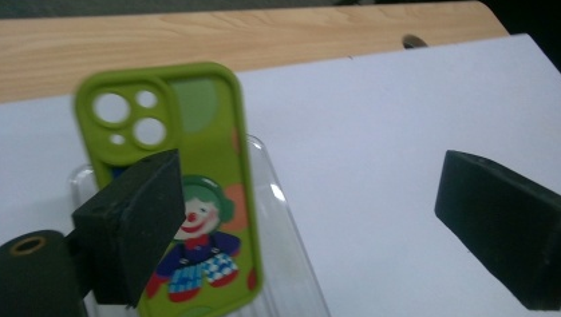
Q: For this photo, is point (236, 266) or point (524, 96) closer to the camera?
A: point (236, 266)
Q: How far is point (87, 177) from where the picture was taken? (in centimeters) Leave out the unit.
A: 20.9
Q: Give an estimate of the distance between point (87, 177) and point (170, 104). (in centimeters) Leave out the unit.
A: 12.1
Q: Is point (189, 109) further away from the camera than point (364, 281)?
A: No
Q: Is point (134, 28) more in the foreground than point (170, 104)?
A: No
